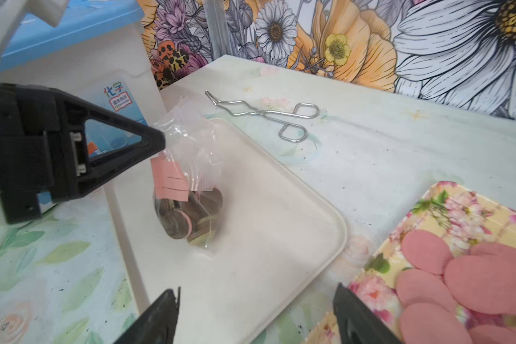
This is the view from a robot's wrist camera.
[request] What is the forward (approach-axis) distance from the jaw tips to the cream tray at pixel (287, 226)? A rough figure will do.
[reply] 0.13 m
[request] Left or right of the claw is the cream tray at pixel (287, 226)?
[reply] right
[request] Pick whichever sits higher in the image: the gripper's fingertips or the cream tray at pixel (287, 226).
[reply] the cream tray at pixel (287, 226)
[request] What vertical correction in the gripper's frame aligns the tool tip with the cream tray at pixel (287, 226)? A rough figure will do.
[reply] down 0.07 m
